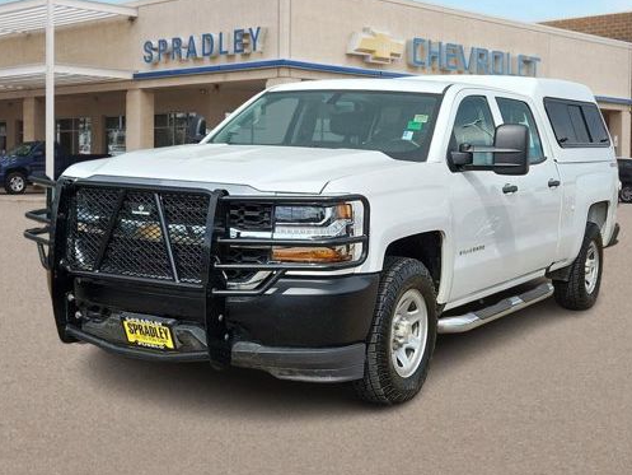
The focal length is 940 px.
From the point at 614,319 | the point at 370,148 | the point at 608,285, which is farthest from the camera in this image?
the point at 608,285

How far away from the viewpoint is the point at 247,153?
606 cm

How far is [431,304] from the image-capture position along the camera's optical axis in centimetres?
593

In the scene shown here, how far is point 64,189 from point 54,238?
0.30 metres

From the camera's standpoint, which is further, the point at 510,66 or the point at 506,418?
the point at 510,66

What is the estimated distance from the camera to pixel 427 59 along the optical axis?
29.6 meters

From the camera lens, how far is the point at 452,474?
4440 mm

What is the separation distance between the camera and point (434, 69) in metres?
30.1

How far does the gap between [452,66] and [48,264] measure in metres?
26.2

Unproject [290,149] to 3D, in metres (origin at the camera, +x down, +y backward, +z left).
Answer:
(-0.58, -6.24, 0.17)

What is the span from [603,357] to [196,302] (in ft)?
10.9

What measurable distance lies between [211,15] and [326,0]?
343 centimetres

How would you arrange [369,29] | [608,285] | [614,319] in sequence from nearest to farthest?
[614,319] → [608,285] → [369,29]

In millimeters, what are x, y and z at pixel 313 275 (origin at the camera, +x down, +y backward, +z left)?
(205, -5080, 14)

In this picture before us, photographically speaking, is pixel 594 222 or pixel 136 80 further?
pixel 136 80

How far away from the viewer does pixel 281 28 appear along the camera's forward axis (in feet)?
83.0

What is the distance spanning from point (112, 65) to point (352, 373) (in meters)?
26.7

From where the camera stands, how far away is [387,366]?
542 cm

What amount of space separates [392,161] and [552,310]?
149 inches

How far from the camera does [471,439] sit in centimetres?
496

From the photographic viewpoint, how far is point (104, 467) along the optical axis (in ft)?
14.7

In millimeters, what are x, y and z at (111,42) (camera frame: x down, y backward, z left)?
(-6279, -30393, 6608)

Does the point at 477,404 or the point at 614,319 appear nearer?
the point at 477,404
